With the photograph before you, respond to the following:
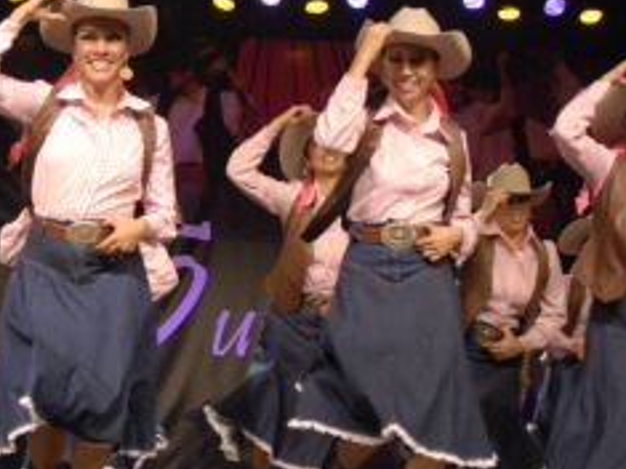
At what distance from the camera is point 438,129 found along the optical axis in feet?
19.5

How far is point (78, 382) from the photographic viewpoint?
5.38 m

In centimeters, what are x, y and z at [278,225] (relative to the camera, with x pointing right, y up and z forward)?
(-23, 6, 1109)

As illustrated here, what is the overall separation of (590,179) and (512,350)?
1.47m

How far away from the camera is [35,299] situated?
547cm

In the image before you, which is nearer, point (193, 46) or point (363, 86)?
point (363, 86)

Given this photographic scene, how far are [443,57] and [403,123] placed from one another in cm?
32

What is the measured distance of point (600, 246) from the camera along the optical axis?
6398 millimetres

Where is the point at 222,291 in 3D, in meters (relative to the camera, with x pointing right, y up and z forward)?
(-0.59, -0.38, 11.02)

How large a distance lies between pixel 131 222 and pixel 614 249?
6.23 feet

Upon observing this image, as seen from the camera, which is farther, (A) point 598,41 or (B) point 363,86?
(A) point 598,41

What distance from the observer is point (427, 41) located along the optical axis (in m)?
5.96

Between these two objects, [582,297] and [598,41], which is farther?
[598,41]

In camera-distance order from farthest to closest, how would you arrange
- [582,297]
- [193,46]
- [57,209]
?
[193,46]
[582,297]
[57,209]

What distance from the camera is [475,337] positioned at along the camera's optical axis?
25.8 feet

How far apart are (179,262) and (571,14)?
10.0 feet

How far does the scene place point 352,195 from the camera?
597cm

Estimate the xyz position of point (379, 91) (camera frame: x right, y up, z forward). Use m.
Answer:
(0.44, 0.95, 11.37)

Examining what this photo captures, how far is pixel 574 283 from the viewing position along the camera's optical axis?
741 centimetres

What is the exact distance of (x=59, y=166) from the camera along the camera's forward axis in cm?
554

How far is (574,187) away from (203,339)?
2699 millimetres

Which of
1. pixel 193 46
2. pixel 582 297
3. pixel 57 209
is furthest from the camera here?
pixel 193 46

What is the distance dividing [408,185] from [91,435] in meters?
1.39
